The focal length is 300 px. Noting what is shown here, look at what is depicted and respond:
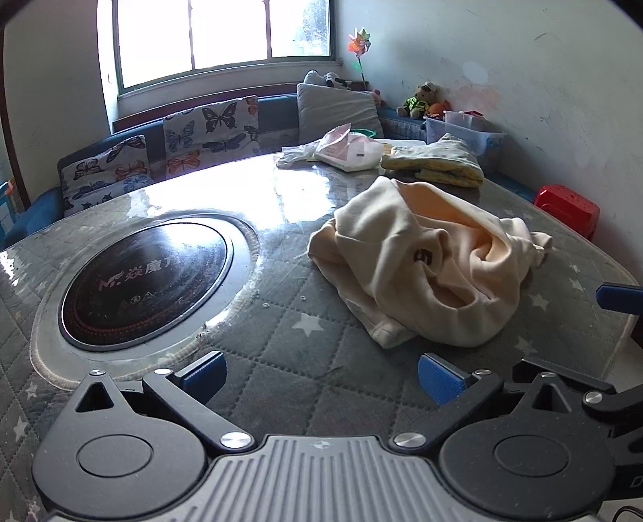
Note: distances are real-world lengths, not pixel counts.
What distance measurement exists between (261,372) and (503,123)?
5.871 ft

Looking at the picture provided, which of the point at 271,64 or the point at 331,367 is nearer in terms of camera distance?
the point at 331,367

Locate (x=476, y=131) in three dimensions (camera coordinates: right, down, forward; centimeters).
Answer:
(77.8, -77.0, 124.8)

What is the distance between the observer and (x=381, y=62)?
189.3 centimetres

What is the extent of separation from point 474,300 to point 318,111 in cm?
192.3

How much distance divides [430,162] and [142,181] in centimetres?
157.1

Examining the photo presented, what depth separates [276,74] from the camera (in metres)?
2.155

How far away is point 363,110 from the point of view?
1.817m

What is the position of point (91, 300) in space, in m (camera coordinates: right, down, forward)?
(-0.266, 0.021, 0.266)

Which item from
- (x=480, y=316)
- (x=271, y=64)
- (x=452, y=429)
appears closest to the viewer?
(x=452, y=429)

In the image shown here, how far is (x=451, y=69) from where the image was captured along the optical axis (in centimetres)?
140.8

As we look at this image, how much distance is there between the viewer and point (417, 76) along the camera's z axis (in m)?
1.668

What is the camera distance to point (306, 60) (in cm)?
224.2

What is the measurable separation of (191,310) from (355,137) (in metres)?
0.404

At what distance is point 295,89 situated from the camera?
2.054 m

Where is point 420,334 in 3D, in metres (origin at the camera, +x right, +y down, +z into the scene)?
(0.071, 0.038, 0.210)

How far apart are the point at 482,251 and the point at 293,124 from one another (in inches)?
75.26

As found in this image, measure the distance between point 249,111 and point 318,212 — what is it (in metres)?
1.621

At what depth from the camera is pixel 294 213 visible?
0.388 m

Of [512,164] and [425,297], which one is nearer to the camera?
[425,297]

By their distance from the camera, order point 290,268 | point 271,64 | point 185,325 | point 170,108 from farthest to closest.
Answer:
point 271,64, point 170,108, point 290,268, point 185,325

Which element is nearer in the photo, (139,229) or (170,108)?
(139,229)

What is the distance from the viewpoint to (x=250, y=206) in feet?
1.347
